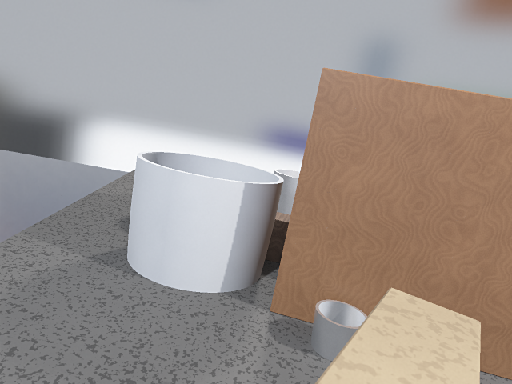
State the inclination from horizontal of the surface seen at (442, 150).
90 deg
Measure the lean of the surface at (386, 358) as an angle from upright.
90 deg
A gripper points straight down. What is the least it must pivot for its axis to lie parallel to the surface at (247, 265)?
3 deg
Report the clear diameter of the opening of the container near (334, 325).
29 mm
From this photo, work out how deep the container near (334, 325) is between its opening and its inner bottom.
21 mm
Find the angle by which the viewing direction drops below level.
11 deg
